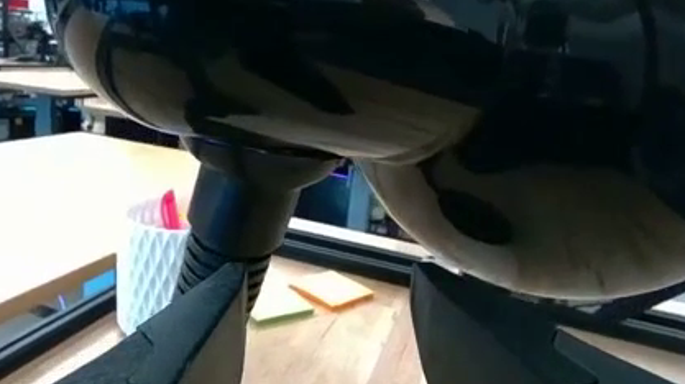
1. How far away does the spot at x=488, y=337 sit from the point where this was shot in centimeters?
7.7 cm
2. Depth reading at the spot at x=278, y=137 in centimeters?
11.2 cm
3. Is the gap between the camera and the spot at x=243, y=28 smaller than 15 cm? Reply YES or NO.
YES
